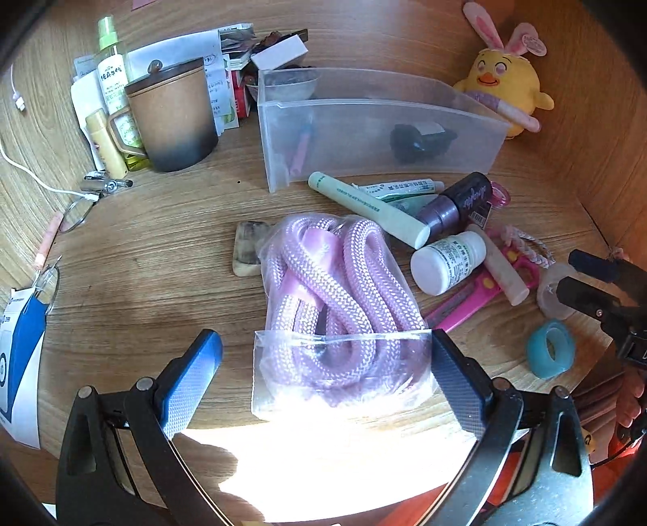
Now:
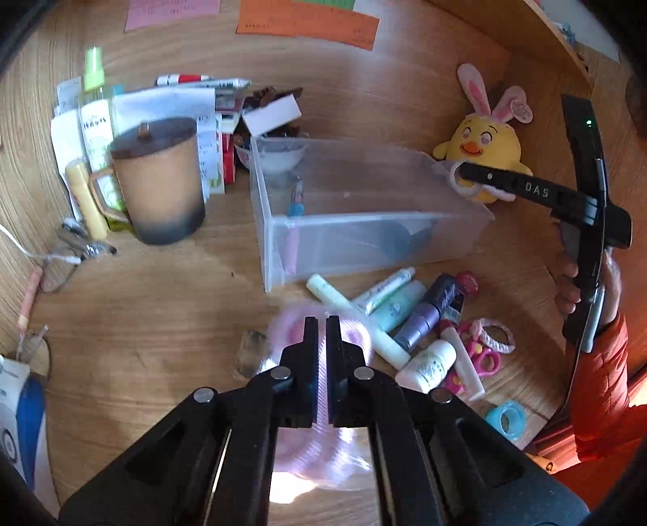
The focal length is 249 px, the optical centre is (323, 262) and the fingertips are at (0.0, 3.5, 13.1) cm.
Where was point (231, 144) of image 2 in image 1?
[242, 82]
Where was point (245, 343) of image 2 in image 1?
[240, 232]
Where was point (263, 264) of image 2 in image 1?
[266, 163]
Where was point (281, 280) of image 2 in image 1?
[285, 179]
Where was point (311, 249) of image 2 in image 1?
[316, 148]
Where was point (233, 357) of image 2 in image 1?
[231, 248]
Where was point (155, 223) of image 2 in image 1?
[166, 146]
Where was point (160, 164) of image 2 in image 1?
[168, 90]
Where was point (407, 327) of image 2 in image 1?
[424, 210]
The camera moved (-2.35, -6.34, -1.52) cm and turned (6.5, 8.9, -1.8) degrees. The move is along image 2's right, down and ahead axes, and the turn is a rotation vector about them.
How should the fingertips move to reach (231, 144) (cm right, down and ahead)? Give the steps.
In image 1: (242, 82)
Lens distortion: too large to triangulate
Depth: about 27.3 cm
Right of the camera: about -11.6 cm
Down from the camera: about -14.8 cm
Offset = (right, down, depth) - fingertips = (-11.6, -14.8, 27.3) - (0.0, 3.5, 13.1) = (-11.6, -18.3, 14.2) cm
Is that point where the fingertips would close? no
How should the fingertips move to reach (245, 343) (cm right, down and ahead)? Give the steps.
In image 1: (240, 232)
Lens distortion: too large to triangulate
Depth: about 17.1 cm
Right of the camera: about -5.8 cm
Down from the camera: about 6.0 cm
Offset = (right, down, depth) - fingertips = (-5.8, 6.0, 17.1) - (0.0, 3.5, 13.1) = (-5.8, 2.5, 4.0) cm
Is that point where the fingertips would close? no
